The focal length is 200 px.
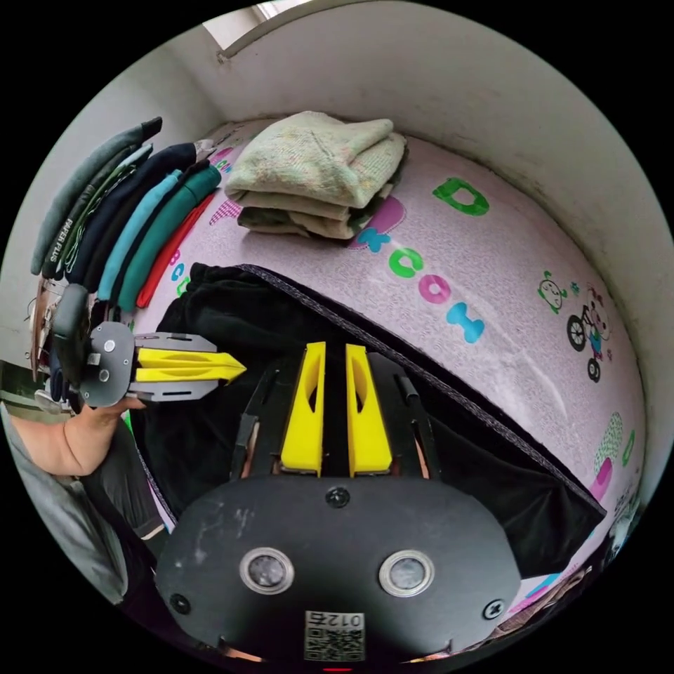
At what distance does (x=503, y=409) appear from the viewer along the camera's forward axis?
197 mm

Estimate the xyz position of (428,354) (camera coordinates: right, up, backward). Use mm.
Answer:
(112, -14, -230)

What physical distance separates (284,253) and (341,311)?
0.16 metres

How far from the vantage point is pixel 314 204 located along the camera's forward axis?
0.22 m

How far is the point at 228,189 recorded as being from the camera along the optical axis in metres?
0.21

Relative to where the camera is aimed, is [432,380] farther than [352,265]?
No

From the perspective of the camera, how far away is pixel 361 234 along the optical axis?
0.910 feet

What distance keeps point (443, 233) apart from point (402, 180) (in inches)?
5.77

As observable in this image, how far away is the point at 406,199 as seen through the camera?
0.911 ft

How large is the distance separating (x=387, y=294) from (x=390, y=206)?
0.560 feet

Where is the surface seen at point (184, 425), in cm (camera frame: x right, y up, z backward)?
(-26.7, -14.3, -26.1)

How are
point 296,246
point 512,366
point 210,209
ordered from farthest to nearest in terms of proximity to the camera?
1. point 210,209
2. point 296,246
3. point 512,366

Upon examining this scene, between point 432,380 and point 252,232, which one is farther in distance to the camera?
point 252,232

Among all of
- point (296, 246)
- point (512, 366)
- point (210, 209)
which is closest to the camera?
point (512, 366)

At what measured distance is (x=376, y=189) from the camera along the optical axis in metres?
0.20

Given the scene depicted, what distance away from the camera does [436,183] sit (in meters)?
0.27

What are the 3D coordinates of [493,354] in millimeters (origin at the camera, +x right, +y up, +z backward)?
(204, -15, -212)

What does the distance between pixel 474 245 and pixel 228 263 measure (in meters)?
0.43

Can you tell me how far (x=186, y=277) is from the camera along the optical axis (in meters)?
0.34

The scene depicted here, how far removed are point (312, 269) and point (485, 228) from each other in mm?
299

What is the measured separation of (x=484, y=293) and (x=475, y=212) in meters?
0.17

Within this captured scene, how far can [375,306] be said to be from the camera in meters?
0.25
